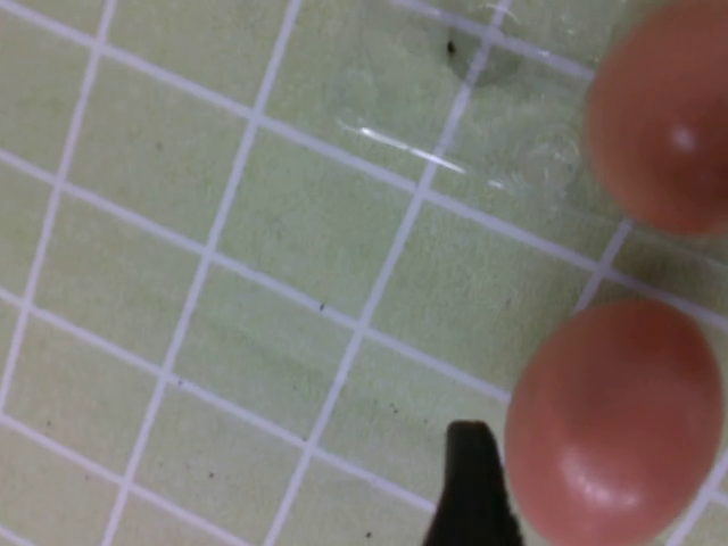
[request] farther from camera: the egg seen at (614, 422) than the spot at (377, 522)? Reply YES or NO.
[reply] NO.
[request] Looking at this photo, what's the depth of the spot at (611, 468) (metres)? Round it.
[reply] About 0.15 m from the camera.
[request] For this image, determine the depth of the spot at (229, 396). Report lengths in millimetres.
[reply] It's 213 mm away.
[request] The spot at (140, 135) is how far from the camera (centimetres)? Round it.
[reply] Approximately 20 cm.
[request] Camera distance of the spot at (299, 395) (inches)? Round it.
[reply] 8 in.
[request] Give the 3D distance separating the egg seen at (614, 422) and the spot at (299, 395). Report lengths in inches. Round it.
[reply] approx 4 in
